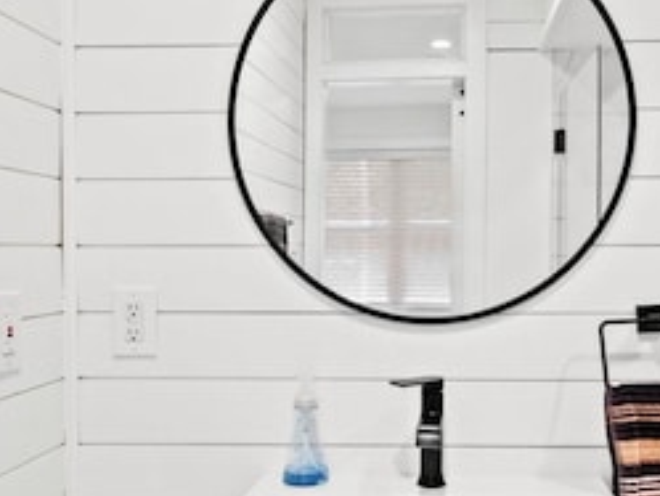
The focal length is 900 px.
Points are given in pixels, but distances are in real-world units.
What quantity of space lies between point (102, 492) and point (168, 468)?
13cm

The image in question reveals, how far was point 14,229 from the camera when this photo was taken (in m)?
1.54

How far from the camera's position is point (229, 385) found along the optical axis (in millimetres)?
1701

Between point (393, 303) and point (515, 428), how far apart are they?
322 mm

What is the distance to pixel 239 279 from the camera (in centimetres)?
170

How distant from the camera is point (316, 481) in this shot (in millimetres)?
1625

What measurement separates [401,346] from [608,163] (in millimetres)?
506

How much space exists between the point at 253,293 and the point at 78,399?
382mm

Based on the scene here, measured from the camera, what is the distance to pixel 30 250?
1.60m

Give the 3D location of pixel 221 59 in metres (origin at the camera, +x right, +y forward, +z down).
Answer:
(-0.20, 1.71, -0.35)

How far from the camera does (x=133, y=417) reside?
1723 millimetres

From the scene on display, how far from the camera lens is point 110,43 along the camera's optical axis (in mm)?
1733

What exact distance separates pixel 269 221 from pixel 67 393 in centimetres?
49

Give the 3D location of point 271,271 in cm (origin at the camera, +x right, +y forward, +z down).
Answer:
(-10, 169, 5)

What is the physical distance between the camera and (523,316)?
5.35 feet

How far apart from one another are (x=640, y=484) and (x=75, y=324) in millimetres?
1061

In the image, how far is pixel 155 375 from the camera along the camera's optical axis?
1719 mm

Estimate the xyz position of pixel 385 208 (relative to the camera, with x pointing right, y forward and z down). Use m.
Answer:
(0.11, 1.65, -0.07)
